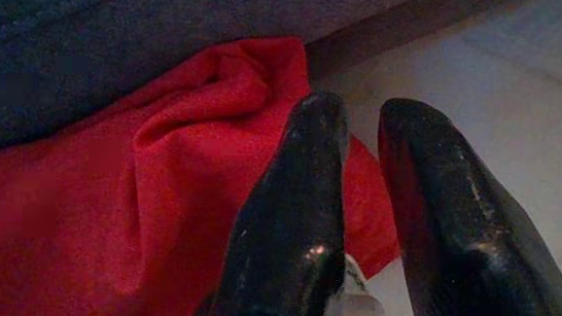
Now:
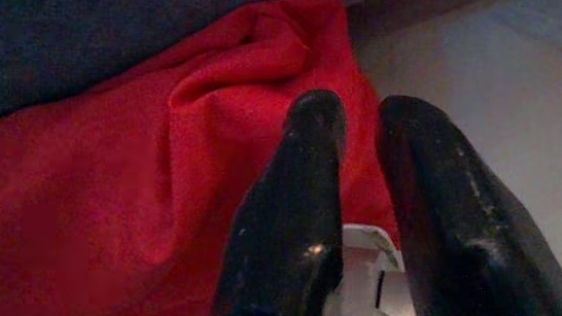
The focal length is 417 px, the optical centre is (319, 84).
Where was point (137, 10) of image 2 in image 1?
[106, 57]
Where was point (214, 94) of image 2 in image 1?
[181, 131]
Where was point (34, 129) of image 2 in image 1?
[10, 171]
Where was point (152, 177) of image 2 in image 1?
[122, 214]
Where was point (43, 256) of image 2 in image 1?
[19, 295]
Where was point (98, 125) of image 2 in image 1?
[71, 165]
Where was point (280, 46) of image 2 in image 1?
[241, 86]
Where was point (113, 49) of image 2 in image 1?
[86, 93]
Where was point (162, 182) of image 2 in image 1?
[131, 218]
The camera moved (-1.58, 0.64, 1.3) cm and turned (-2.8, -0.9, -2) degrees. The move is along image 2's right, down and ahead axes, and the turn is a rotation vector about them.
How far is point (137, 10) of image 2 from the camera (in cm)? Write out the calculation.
Same point in image 1: (106, 57)
Lens distortion: small
Without the rotation = (106, 57) rotated by (2.8, 0.9, 2) degrees = (115, 29)
Shift in x = 115 − 137 = -22 px
Pixels from centre = 115 − 319 = -204 px
Depth = (focal length × move right − pixels from centre × move ahead) ÷ shift = (417 × (-1.58) − (-204) × 1.3) ÷ (-22) = (-658.86 − (-265.2)) ÷ (-22) = -393.66 ÷ (-22) = 17.9 cm
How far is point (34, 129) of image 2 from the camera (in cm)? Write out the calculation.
Same point in image 1: (10, 171)
Lens distortion: small
Without the rotation = (10, 171) rotated by (2.8, 0.9, 2) degrees = (20, 139)
Shift in x = 20 − 34 = -14 px
Pixels from centre = 20 − 319 = -299 px
Depth = (focal length × move right − pixels from centre × move ahead) ÷ shift = (417 × (-1.58) − (-299) × 1.3) ÷ (-14) = (-658.86 − (-388.7)) ÷ (-14) = -270.16 ÷ (-14) = 19.3 cm
